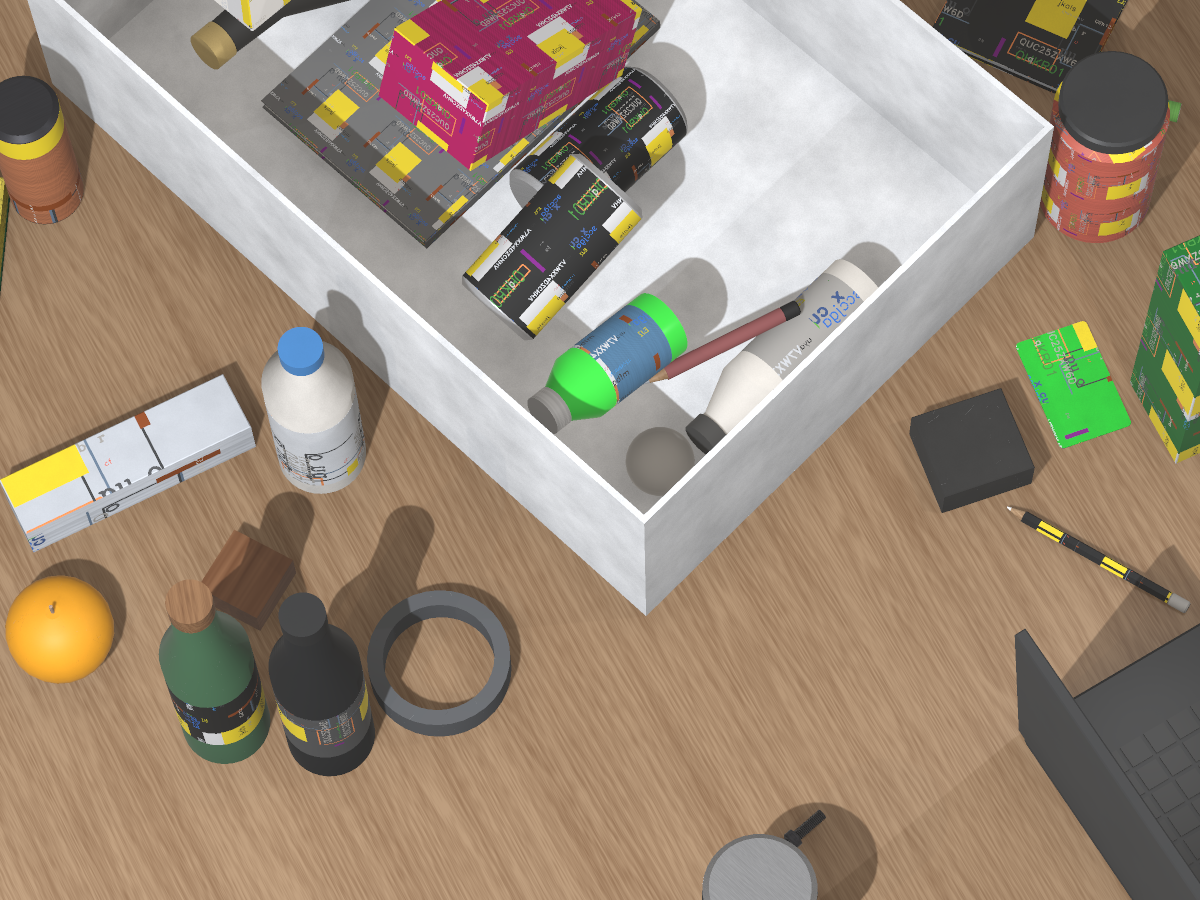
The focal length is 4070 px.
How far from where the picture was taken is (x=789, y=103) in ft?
9.670

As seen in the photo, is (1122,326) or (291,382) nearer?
(291,382)

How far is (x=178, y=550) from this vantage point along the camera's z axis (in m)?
2.823

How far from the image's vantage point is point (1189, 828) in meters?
2.718

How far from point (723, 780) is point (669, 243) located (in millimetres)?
403

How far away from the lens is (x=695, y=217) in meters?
2.913

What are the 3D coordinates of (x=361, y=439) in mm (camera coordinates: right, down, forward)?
(-165, -7, 2813)

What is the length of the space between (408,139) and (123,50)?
22.6 cm

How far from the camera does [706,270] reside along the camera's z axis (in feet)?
9.503

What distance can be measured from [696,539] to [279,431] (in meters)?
0.292

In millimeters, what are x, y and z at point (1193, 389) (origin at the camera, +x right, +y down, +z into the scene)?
(397, -41, 2724)

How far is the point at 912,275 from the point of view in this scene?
2730mm

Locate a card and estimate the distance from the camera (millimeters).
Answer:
[1073, 384], 2859 millimeters

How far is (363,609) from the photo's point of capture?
9.198 feet

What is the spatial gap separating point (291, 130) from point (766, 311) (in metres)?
0.372

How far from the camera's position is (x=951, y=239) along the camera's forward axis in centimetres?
274.4

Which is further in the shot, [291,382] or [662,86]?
[662,86]
